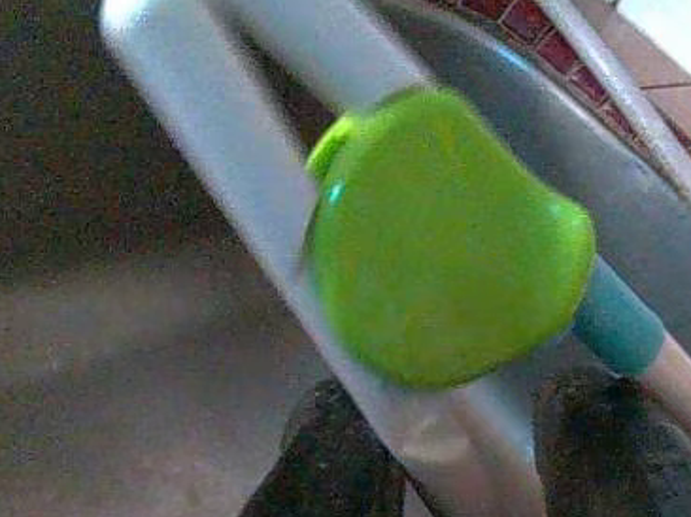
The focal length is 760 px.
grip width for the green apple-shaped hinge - 3 centimetres
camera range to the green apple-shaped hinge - 7 centimetres
